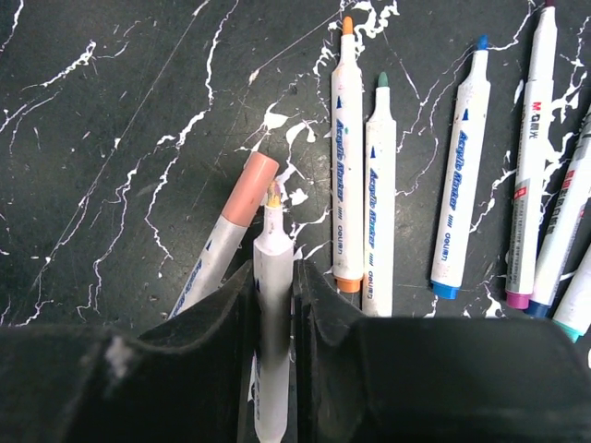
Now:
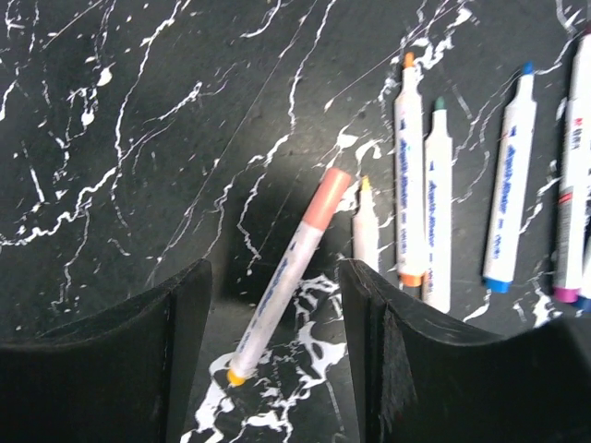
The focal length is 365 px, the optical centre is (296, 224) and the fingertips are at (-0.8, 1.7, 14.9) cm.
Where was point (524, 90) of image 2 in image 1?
[479, 69]
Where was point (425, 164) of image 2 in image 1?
[365, 151]
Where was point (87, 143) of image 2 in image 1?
out of view
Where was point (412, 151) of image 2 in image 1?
[350, 135]
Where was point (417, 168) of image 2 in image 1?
[357, 155]
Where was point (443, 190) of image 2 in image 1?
[386, 181]
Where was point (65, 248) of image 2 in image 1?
out of view
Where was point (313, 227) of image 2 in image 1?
[233, 223]
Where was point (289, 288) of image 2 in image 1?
[204, 294]
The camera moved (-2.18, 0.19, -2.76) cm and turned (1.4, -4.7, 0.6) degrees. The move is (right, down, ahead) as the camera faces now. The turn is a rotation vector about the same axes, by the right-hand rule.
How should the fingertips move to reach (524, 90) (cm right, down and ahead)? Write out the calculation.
Same point in image 1: (479, 69)
Lens distortion: small
Corrected for the turn = (479, 69) rotated by (-1.4, 4.7, -0.6) degrees = (514, 70)
Shift in y = 70 − 90 = -20 px
Pixels from centre = 70 − 224 = -154 px
Depth = (focal length × move down − pixels from centre × move ahead) ÷ shift = (365 × 0.19 − (-154) × (-2.76)) ÷ (-20) = (69.35 − 425.04) ÷ (-20) = -355.69 ÷ (-20) = 17.8 cm
Right of the camera ≈ 11.3 cm
Down from the camera ≈ -6.6 cm
Offset = (right, down, depth) − fingertips = (11.3, -6.6, 17.8) − (-0.8, 1.7, 14.9) = (12.1, -8.3, 2.9) cm
Between the fingers? no
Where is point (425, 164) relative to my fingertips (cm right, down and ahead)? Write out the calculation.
Same point in image 1: (365, 151)
Lens distortion: small
Corrected for the turn = (365, 151) rotated by (-1.4, 4.7, -0.6) degrees = (395, 158)
Shift in x = 395 − 425 = -30 px
Pixels from centre = 395 − 296 = 99 px
Depth = (focal length × move right − pixels from centre × move ahead) ÷ shift = (365 × (-2.18) − 99 × (-2.76)) ÷ (-30) = (-795.7 − (-273.24)) ÷ (-30) = -522.46 ÷ (-30) = 17.4 cm
Right of the camera = (x − centre x) × depth ÷ focal length = (425 − 296) × 17.4 ÷ 365 = 6.1 cm
Down from the camera = (y − centre y) × depth ÷ focal length = (164 − 224) × 17.4 ÷ 365 = -2.9 cm
Offset = (right, down, depth) − fingertips = (6.1, -2.9, 17.4) − (-0.8, 1.7, 14.9) = (6.9, -4.6, 2.5) cm
Between the fingers? no
